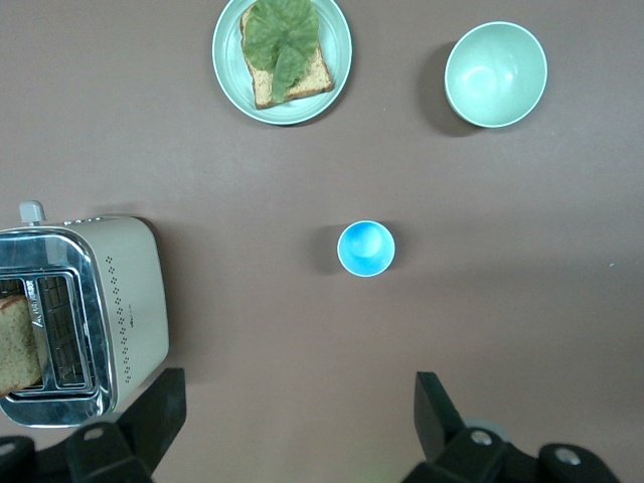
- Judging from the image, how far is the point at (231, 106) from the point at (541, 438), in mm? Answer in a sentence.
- The straight-line distance between the point at (231, 106) and the point at (541, 438) is 740 millimetres.
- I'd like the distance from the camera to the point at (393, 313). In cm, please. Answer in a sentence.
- In camera coordinates, the point at (393, 313) has a depth of 62.8 centimetres.
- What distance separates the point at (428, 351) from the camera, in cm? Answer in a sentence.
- Relative to the camera, the point at (428, 351) sits at a depth of 63.6 centimetres.
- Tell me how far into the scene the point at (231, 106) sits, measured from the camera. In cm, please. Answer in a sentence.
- From the viewpoint of this photo, the point at (231, 106) is 58.5 centimetres away.
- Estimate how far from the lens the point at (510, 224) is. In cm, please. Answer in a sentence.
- The camera sees the point at (510, 224) at a depth of 60.0 centimetres.
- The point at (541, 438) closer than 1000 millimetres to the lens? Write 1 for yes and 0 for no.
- 1
